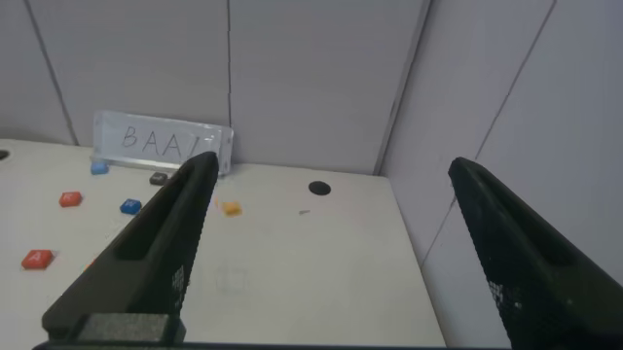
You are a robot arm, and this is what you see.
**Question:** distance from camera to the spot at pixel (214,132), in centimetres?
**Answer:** The z-distance from the camera to the spot at pixel (214,132) is 78.6cm.

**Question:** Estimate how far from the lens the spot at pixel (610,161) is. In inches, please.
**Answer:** The spot at pixel (610,161) sits 12.5in from the camera.

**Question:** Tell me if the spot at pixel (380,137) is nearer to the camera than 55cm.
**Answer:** No.

